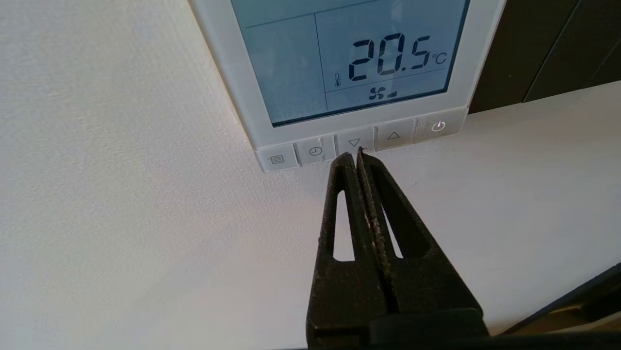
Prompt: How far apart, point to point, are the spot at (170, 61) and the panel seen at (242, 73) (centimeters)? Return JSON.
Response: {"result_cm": 3.9}

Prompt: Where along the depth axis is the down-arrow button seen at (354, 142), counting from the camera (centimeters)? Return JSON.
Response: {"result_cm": 11.8}

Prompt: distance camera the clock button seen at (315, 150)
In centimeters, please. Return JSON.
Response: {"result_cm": 11.9}

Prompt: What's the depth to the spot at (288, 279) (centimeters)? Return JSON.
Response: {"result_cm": 28.4}

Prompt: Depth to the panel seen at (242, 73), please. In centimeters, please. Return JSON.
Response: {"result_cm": 9.5}

